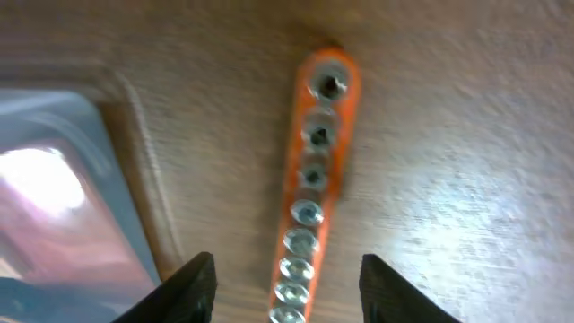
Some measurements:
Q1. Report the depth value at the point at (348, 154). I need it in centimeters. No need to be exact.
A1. 10cm.

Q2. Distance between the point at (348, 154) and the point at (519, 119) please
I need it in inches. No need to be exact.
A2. 2in.

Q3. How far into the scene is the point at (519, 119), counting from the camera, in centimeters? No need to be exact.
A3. 9cm.

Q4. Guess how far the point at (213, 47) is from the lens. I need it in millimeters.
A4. 91mm.

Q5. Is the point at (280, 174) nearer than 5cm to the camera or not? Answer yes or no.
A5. No.

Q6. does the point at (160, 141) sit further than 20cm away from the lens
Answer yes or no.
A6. No.

